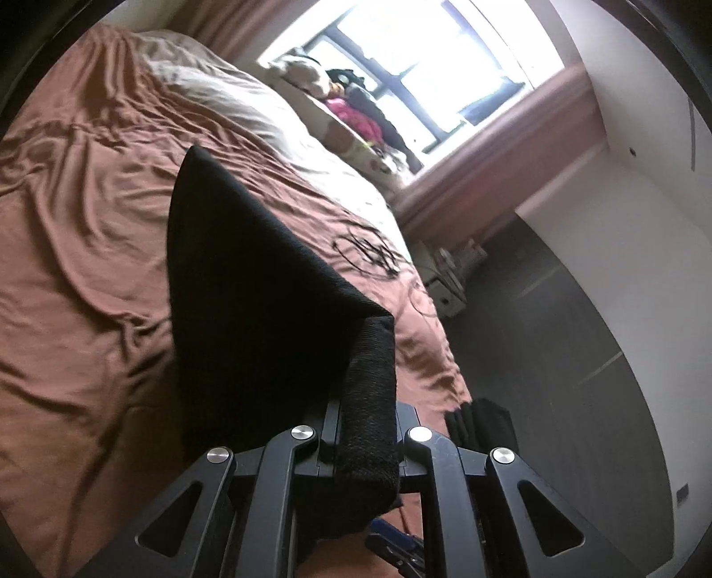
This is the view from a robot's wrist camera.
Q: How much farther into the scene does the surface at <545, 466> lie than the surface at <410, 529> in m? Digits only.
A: 0.690
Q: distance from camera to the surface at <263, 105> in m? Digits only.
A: 0.738
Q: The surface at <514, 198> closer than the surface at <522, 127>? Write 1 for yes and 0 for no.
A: 0
